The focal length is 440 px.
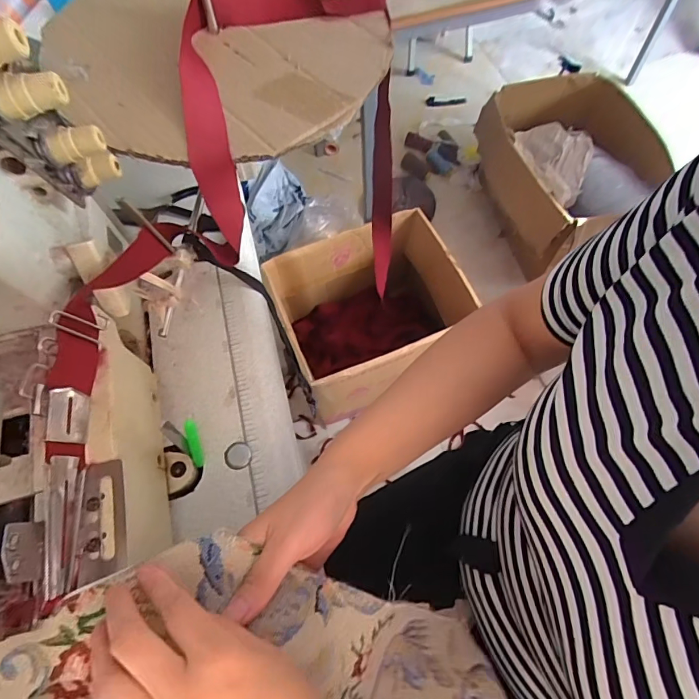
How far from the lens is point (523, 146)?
3.895 feet

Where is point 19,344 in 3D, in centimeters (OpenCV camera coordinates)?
(-25.6, -0.4, 34.0)

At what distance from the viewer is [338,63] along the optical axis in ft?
1.335

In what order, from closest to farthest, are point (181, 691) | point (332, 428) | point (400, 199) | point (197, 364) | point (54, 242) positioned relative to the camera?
point (181, 691) < point (54, 242) < point (197, 364) < point (332, 428) < point (400, 199)

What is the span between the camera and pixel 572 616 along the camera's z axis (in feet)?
0.774

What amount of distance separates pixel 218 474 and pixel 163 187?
34.2 centimetres

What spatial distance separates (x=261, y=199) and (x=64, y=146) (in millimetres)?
954

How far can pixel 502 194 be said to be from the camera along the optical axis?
1.198 m

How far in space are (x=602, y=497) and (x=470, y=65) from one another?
166.1 cm

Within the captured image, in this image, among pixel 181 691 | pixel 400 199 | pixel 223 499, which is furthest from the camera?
pixel 400 199

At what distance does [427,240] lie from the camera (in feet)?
3.215

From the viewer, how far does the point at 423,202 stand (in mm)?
1378

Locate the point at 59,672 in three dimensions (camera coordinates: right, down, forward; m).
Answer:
(-0.165, 0.184, 0.249)

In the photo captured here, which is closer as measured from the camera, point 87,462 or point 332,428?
point 87,462

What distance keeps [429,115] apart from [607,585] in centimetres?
156.7

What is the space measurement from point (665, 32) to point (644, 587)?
1.854 m

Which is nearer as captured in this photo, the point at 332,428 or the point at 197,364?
the point at 197,364

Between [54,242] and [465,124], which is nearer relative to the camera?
[54,242]

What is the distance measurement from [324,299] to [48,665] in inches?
37.89

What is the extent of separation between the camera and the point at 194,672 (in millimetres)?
209

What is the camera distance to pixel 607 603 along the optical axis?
0.707ft

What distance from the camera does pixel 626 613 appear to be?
0.206 meters

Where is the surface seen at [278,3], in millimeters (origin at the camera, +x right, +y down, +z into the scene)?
(-68, -333, 421)
